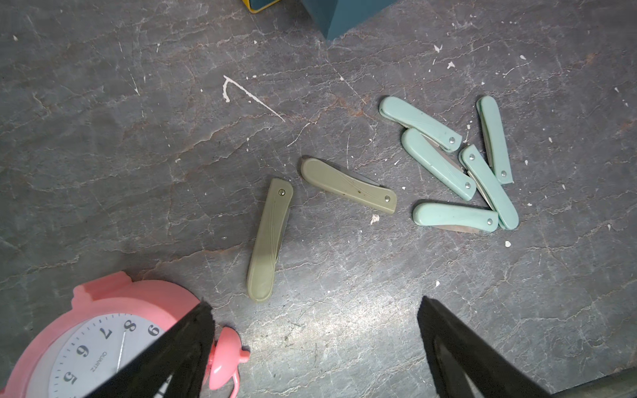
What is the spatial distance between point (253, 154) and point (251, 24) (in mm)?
125

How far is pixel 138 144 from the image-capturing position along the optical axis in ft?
0.634

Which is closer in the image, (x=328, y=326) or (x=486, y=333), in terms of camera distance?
(x=328, y=326)

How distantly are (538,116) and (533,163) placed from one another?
0.060m

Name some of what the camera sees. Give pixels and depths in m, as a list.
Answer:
- pink alarm clock [86, 337]: 0.147 m

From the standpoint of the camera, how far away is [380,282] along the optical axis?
0.217 m

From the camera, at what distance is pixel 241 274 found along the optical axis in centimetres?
19.6

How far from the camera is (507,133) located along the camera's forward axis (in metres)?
0.267

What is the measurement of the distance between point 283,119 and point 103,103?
15.4 centimetres

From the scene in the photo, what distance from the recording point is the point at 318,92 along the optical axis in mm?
229

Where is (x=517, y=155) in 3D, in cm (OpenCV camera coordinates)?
(23.8, -4.0, 26.6)

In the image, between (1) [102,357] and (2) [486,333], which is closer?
(1) [102,357]

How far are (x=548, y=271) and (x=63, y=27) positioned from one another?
0.534m

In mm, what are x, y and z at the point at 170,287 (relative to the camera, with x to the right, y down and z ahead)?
(-118, 73, 178)

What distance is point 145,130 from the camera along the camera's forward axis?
0.196 meters

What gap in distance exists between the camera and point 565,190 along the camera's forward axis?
0.892ft

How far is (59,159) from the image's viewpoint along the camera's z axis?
18.2cm

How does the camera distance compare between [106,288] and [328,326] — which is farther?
[328,326]
